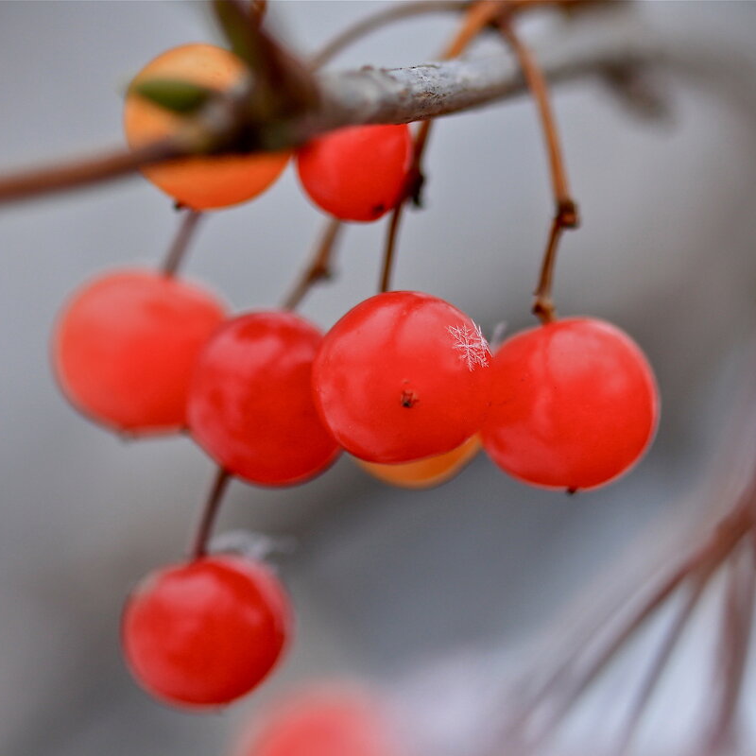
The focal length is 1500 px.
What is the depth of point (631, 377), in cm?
8.0
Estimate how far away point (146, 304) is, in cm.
9.8
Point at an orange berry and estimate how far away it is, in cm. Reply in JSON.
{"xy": [164, 123], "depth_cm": 7.8}
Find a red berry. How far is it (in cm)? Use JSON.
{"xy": [402, 378], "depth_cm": 7.5}
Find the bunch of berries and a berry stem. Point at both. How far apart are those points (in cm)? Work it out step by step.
Bunch of berries: at (319, 388), depth ≈ 7.7 cm
Berry stem: at (556, 168), depth ≈ 8.2 cm
Offset across the image ≈ 1.7 cm
Depth offset = 8.2 - 7.7 = 0.5 cm
Straight-line distance = √(offset across the image² + depth offset²) = √(1.7² + 0.5²) = 1.8 cm
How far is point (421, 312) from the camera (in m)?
0.076
